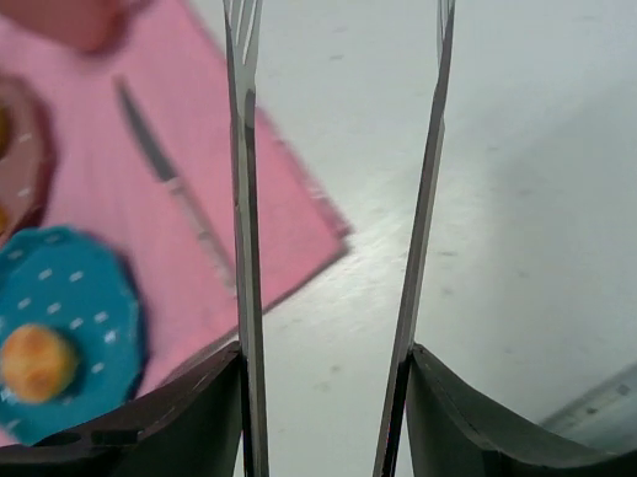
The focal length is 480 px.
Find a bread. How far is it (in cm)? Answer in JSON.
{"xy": [36, 362], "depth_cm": 38.4}
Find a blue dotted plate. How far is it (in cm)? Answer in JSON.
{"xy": [53, 277], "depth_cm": 42.3}
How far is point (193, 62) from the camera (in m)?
0.39
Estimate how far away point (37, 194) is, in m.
0.43
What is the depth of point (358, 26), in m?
0.35
